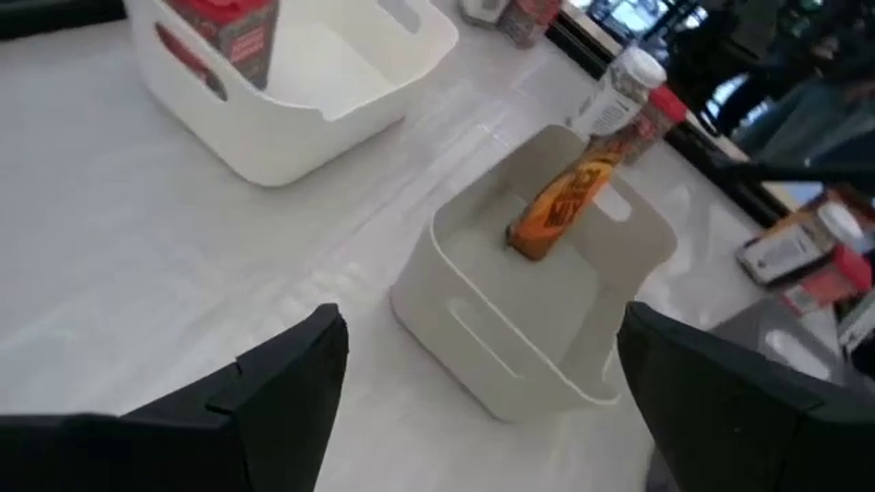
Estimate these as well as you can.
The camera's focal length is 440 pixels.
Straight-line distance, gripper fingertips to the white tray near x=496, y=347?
About 0.132 m.

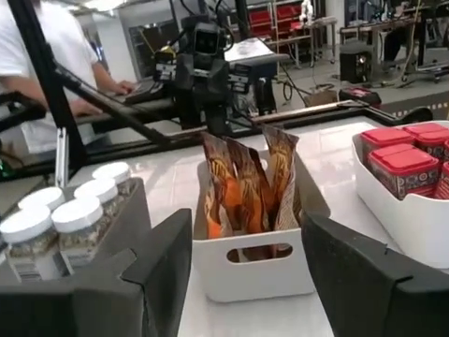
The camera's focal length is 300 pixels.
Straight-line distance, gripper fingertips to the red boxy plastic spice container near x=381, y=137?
About 0.342 m.

